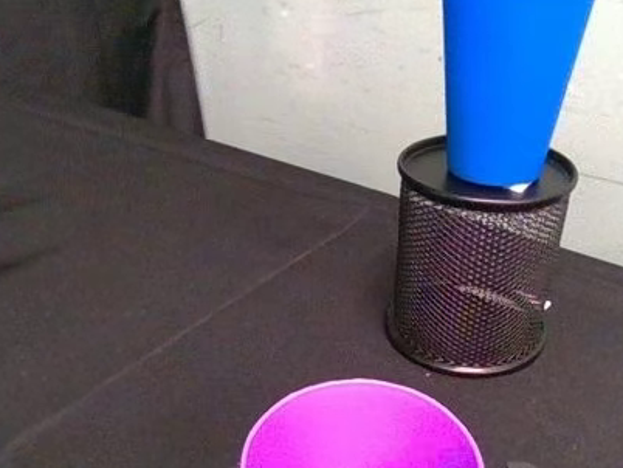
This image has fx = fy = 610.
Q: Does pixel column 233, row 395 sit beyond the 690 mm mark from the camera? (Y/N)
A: N
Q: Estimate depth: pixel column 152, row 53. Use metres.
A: about 0.992 m
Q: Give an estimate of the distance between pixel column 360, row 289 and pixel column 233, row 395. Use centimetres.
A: about 11.8 cm
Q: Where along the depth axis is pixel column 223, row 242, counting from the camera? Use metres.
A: about 0.433 m
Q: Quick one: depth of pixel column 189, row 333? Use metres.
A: about 0.337 m
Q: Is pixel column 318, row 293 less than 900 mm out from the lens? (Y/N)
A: Y
